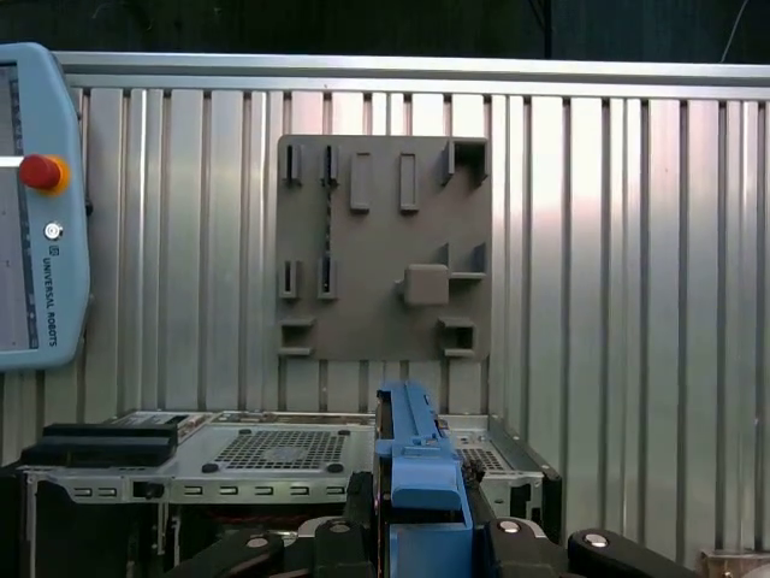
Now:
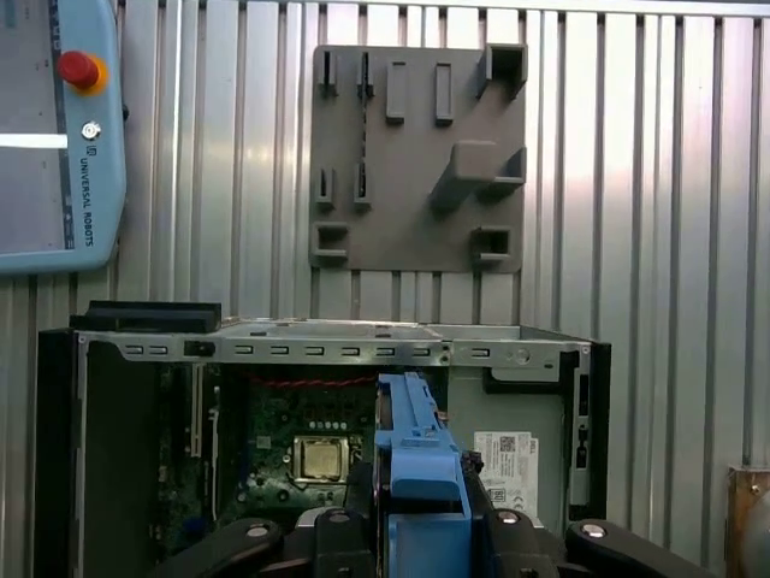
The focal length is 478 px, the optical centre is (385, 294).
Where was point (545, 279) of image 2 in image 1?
[513, 365]
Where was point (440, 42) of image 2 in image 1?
[406, 128]
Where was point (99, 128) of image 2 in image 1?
[61, 227]
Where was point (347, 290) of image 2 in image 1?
[314, 380]
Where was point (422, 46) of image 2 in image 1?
[387, 133]
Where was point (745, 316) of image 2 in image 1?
[715, 398]
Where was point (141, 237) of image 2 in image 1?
[108, 329]
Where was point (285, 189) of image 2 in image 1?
[252, 276]
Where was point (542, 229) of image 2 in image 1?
[509, 314]
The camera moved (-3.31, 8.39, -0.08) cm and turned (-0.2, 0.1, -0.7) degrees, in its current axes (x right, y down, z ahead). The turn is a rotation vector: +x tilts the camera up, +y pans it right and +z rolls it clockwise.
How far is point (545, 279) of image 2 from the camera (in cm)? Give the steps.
Same point in image 1: (513, 365)
Lens distortion: small
Without the rotation = (513, 365) rotated by (0.2, -0.1, 0.7) degrees = (511, 365)
Parallax in y = 365 - 279 = 86 px
Pixels from centre = 365 - 294 = 71 px
Depth = (focal length * move down - pixels from centre * move ahead) / parallax = (478 * 8.39 - 71 * (-0.08)) / 86 = (4010.42 - (-5.68)) / 86 = 4016.1 / 86 = 46.7 cm
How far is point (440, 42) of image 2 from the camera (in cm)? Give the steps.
Same point in image 1: (406, 128)
Lens distortion: small
Without the rotation = (406, 128) rotated by (0.2, -0.1, 0.7) degrees = (407, 126)
Parallax in y = 126 - 42 = 84 px
Pixels from centre = 126 - 294 = -168 px
Depth = (focal length * move down - pixels from centre * move ahead) / parallax = (478 * 8.39 - (-168) * (-0.08)) / 84 = (4010.42 - 13.44) / 84 = 3996.98 / 84 = 47.6 cm
